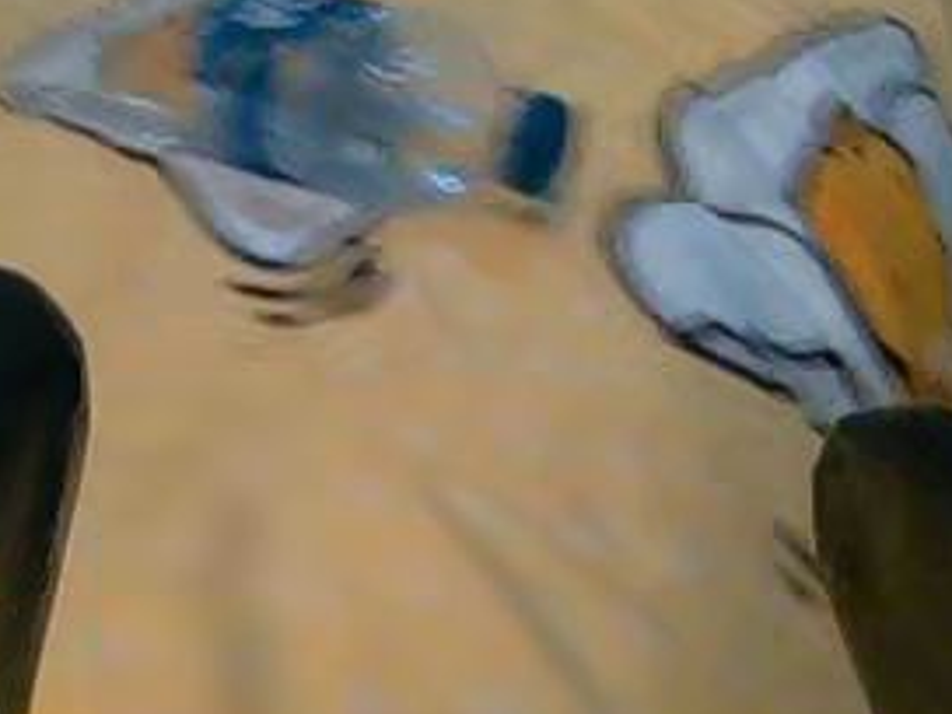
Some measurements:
Actual length of the bottle seen at (362, 103), please. A rough figure will do. Don't use digits.
Answer:
four inches
Please tell me the depth of the bottle seen at (362, 103) as seen from the camera. A rough figure will do. Don't use digits.
Answer:
sixteen inches
The bottle seen at (362, 103) less wide than 5 inches?
Answer:
yes
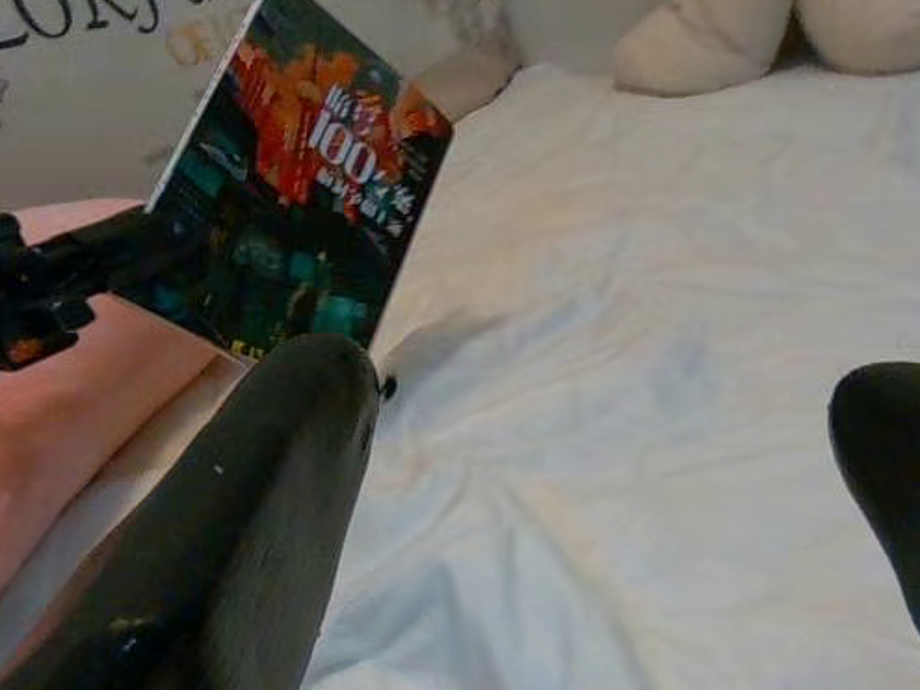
Please tell me the depth of the book seen at (298, 179) as seen from the camera. A rough figure will do. Don't use digits.
Answer:
seventeen inches
The book seen at (298, 179) less wide than 10 inches?
Answer:
yes
